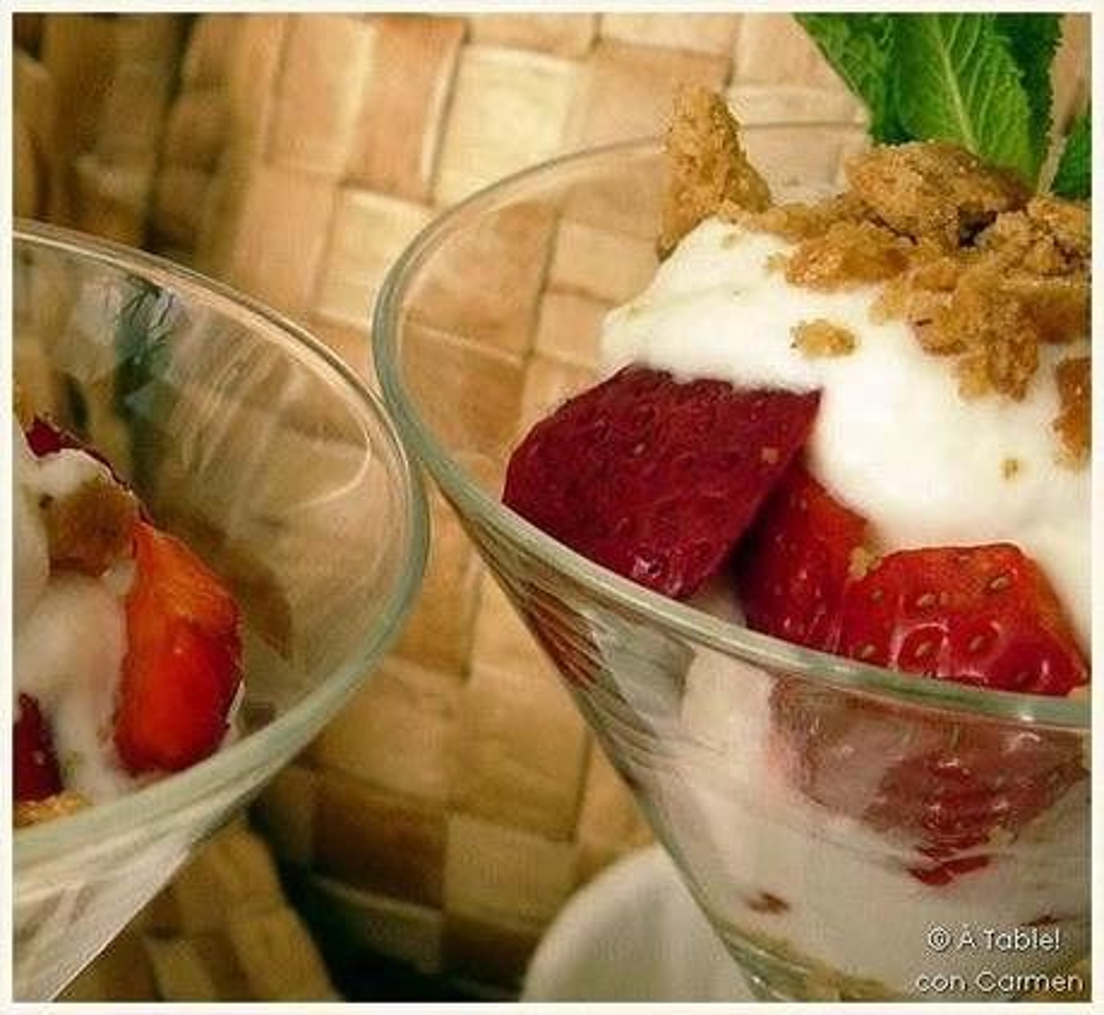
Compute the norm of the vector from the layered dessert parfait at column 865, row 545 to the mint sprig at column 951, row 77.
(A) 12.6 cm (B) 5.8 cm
B
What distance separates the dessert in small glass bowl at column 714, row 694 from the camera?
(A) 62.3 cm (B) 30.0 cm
B
